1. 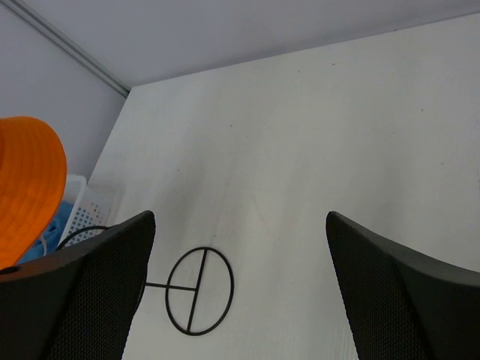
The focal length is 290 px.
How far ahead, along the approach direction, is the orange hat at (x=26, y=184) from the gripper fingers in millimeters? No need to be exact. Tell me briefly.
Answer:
Around 82 mm forward.
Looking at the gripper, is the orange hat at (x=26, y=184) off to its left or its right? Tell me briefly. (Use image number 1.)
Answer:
Confirmed: left.
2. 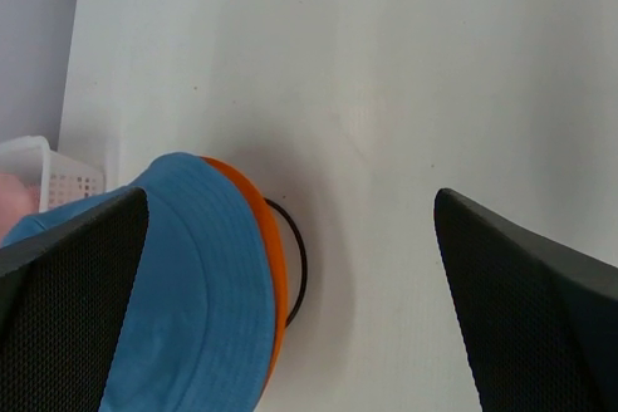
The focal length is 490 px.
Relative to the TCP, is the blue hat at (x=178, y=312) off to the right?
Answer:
No.
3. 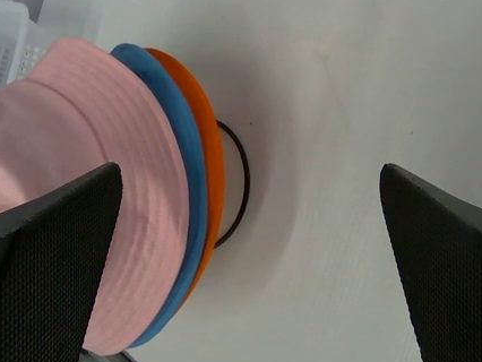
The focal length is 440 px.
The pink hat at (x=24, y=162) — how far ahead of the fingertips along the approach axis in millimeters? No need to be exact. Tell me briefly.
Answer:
It's 62 mm.
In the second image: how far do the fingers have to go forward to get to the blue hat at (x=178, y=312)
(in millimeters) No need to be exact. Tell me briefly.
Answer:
37 mm or so.
